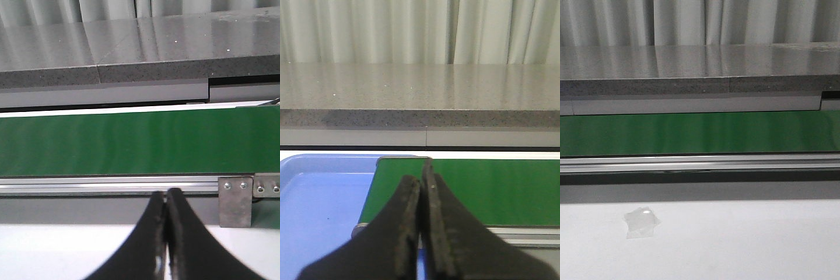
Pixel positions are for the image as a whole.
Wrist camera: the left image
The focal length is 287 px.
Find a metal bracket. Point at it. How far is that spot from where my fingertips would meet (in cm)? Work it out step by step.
Where the fingertips would meet: pixel (171, 212), depth ≈ 11.7 cm
Metal bracket: pixel (235, 202), depth ≈ 30.2 cm
Ahead = object depth − fingertip depth = 30.2 − 11.7 = 18.5 cm
Right of the fingertips ≈ 7.3 cm
Down from the fingertips ≈ 4.0 cm
Total distance = √(ahead² + right² + down²) = √(18.5² + 7.3² + 4.0²) = 20.3 cm
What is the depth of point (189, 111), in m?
0.422
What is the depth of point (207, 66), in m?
0.563
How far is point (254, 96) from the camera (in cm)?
60.2
